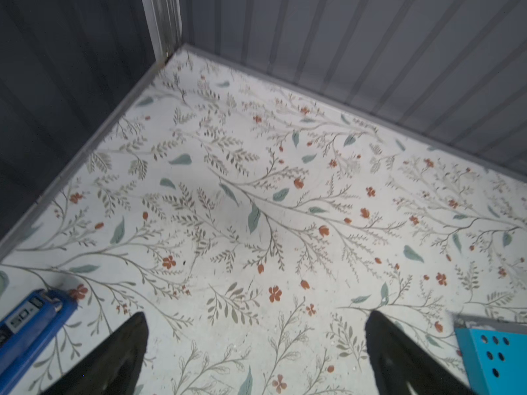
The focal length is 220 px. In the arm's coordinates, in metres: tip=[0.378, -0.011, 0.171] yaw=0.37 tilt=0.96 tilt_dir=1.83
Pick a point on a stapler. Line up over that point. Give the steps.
Stapler: at (8, 338)
Spot straight below the gripper: (230, 324)
Offset right in the image ≈ -0.180 m
Offset up in the image ≈ -0.007 m
Image right, in the arm's axes = (cos(yaw), sin(yaw)) = (cos(0.37), sin(0.37)) = (0.932, 0.362)
Image up, in the arm's axes = (-sin(yaw), cos(yaw)) = (-0.362, 0.932)
Move = offset right × image right + offset up × image up = -0.180 × (0.932, 0.362) + (-0.007) × (-0.362, 0.932) = (-0.165, -0.072) m
Goal = tip + move = (0.378, -0.011) + (-0.165, -0.072) = (0.213, -0.083) m
Length of the move = √((-0.165)² + (-0.072)²) = 0.180 m
Already lined up (within 0.02 m)? 0.180 ≥ 0.02, so no
